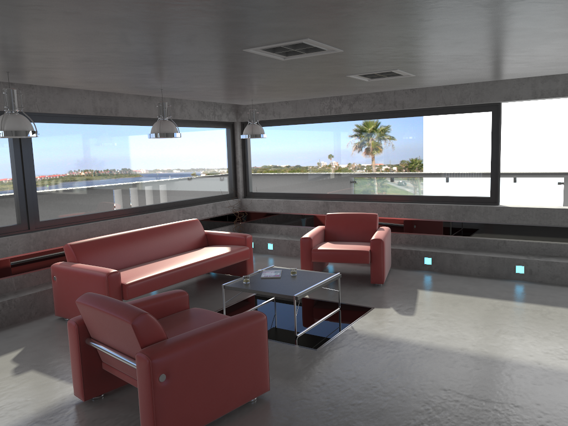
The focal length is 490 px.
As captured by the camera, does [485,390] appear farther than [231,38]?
Yes

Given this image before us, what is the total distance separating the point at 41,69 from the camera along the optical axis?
4.22m

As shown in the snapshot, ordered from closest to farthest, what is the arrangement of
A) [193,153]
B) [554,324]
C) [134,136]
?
[554,324] < [134,136] < [193,153]

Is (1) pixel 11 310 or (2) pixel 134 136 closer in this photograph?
(1) pixel 11 310

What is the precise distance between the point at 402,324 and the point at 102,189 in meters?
4.62

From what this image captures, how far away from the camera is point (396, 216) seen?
26.3ft

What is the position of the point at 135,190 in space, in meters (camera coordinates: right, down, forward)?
(-2.32, -0.35, 7.66)

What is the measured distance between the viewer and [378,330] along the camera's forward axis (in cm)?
508

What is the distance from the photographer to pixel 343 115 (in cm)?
842

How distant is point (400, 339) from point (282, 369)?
1.30 metres

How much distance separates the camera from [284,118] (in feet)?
29.5

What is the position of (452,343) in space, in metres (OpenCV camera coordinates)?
(1.61, 1.25, 4.69)

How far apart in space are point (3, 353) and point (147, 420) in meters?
2.58

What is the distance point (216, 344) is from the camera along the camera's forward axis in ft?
11.0

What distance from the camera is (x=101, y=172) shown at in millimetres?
7140

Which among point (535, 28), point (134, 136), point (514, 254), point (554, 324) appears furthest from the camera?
point (134, 136)

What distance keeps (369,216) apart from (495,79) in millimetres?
2580

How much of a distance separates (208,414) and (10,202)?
4.21 m

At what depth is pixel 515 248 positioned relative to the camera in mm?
7113

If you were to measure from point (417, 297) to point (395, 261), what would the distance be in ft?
5.14

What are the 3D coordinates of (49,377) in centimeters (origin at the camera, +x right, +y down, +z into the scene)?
(-203, 143, 426)

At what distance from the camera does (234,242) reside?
24.0 ft

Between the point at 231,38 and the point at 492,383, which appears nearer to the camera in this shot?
the point at 231,38
